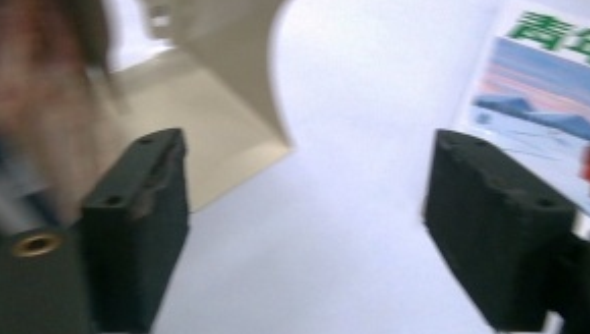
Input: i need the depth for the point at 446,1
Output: 0.422 m.
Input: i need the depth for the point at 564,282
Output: 0.075 m.
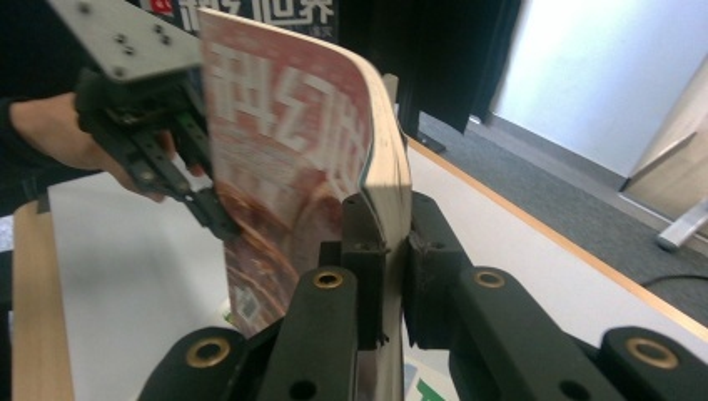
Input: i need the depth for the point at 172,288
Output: 0.380 m.
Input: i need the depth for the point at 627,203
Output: 1.565 m.
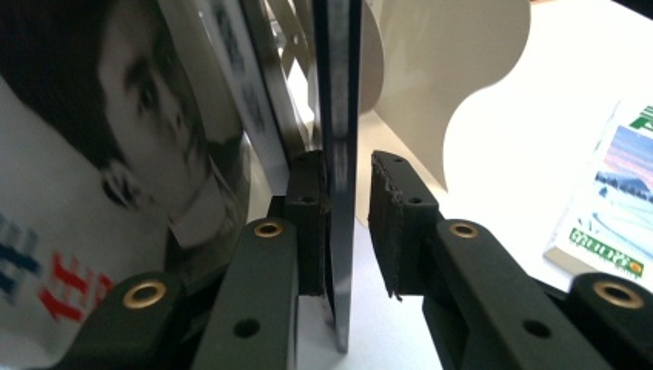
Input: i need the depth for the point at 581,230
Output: 0.254 m.
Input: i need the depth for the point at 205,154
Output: 0.205 m.
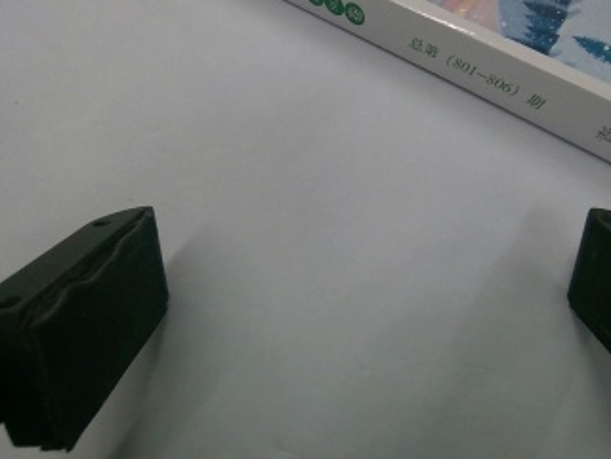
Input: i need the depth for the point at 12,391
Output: 0.054 m.
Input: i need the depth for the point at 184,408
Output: 0.086 m.
